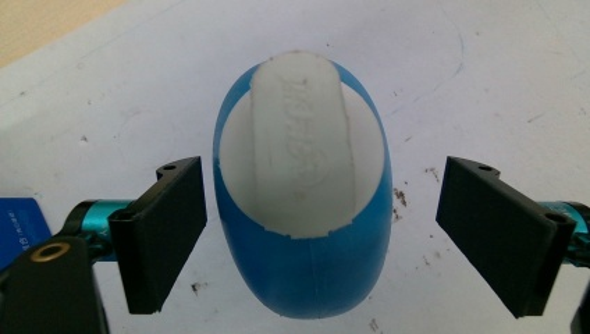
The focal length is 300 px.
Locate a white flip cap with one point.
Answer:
(299,149)

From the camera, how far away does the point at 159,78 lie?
0.837ft

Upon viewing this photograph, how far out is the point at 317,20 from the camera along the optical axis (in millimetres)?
258

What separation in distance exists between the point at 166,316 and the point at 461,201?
9.33 inches

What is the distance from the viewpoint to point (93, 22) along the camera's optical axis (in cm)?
26.1

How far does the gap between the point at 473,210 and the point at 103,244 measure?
10.2 centimetres

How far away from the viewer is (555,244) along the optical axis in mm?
65

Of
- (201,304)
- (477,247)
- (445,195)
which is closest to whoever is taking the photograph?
(477,247)

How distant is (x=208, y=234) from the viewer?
24.3 cm

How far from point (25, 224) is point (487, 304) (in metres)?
0.36

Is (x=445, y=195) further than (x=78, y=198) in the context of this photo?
No

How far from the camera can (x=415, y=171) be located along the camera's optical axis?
0.804 feet

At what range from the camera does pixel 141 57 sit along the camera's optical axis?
0.26 metres

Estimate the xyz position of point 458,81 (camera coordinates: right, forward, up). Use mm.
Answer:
(136, 251, 72)

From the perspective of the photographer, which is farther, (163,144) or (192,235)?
(163,144)

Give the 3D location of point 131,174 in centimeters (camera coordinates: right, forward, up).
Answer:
(-13.5, 24.8, -0.6)

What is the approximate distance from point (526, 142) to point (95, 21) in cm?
38.0

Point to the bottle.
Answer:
(302, 188)

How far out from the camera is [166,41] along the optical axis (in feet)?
0.85
